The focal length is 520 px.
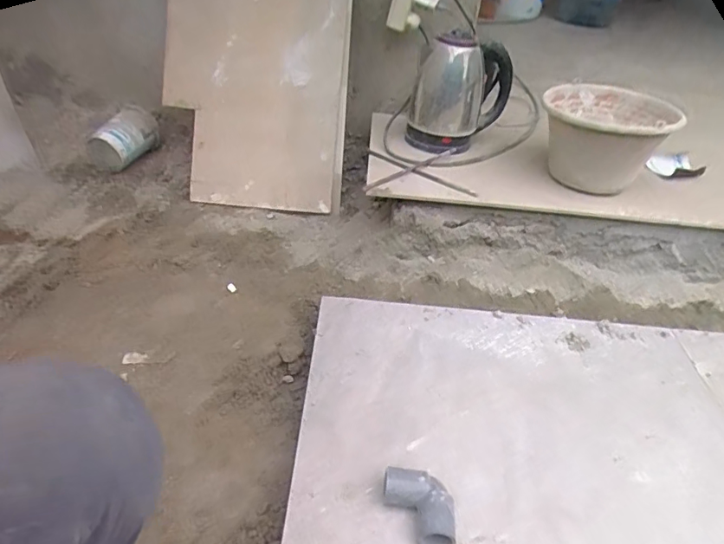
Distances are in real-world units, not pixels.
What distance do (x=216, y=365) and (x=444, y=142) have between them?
68.3 centimetres

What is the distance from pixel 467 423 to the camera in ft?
2.26

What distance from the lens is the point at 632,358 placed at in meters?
0.81

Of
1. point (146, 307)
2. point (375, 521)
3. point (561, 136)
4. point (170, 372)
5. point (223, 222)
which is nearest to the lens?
point (375, 521)

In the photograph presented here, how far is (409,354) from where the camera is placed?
0.77 metres

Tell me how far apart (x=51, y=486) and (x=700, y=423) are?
784 millimetres

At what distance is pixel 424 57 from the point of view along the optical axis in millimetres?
1162

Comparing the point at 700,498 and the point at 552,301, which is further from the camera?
the point at 552,301

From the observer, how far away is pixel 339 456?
0.63 meters

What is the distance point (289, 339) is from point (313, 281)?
0.590 ft

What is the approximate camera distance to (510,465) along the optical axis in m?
0.64

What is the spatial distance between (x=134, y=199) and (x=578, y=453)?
0.97 meters

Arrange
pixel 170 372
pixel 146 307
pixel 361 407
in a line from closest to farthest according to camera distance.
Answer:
pixel 361 407 → pixel 170 372 → pixel 146 307

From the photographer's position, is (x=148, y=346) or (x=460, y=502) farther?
(x=148, y=346)

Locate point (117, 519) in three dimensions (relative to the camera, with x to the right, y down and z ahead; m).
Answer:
(-0.124, 0.125, 0.260)

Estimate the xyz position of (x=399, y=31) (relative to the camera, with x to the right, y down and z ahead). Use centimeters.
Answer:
(9.8, -62.8, 134.6)

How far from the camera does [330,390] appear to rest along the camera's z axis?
71.1 centimetres

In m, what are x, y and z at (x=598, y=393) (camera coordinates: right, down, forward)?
(0.343, 0.176, 0.747)

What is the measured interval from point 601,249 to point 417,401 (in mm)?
564

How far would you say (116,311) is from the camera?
862 millimetres

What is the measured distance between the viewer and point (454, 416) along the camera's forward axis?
69.3 cm

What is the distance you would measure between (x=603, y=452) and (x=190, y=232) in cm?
84.5

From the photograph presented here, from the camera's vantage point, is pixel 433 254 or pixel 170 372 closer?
pixel 170 372
